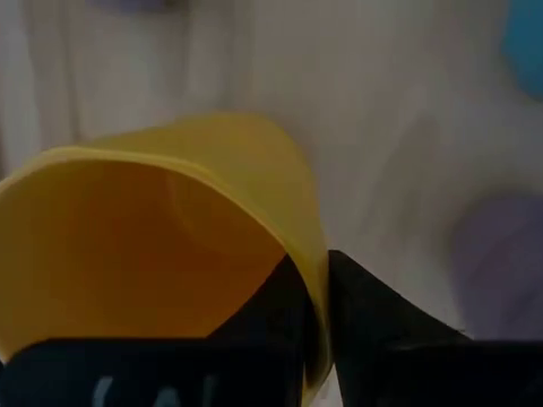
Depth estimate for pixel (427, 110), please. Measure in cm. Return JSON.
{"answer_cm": 17}
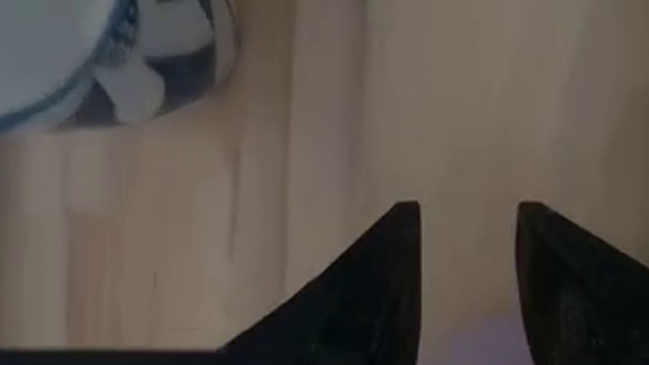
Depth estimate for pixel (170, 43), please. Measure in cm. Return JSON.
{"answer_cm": 18}
